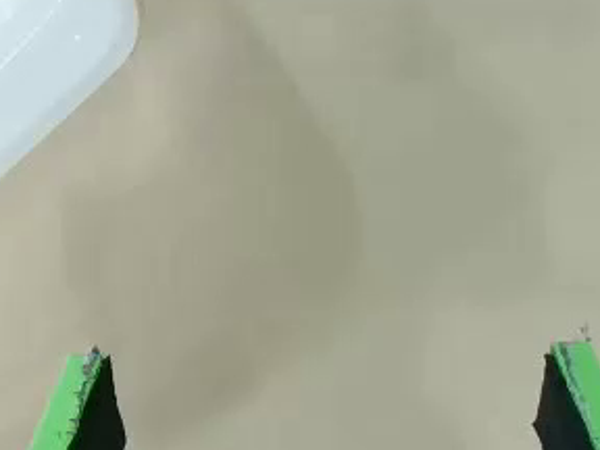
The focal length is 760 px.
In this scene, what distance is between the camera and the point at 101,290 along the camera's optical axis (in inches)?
10.09

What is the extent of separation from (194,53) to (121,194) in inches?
2.16

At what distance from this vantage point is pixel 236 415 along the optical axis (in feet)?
0.81

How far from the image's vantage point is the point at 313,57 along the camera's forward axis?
0.25 meters

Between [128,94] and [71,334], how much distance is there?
86 mm

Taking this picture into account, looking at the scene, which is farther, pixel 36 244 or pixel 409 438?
pixel 36 244

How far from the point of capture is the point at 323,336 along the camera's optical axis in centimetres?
24.4

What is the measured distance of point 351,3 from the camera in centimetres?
24.6

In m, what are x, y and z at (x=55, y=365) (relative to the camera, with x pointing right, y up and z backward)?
(-0.088, -0.050, -0.259)

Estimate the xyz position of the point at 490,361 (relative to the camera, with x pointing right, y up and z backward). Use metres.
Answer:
(0.061, -0.044, -0.235)

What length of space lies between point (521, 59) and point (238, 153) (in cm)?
9.9

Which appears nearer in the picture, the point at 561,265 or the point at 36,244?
the point at 561,265

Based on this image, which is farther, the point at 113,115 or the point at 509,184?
the point at 113,115

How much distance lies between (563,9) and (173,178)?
14.3cm

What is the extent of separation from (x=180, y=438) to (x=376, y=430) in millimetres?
67

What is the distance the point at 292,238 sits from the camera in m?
0.25

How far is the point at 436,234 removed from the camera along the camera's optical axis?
239 millimetres

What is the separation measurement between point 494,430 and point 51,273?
162 mm

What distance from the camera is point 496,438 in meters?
0.23

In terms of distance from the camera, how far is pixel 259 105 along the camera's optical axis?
24.9 cm

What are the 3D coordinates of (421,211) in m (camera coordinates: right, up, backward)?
(0.039, 0.004, -0.240)
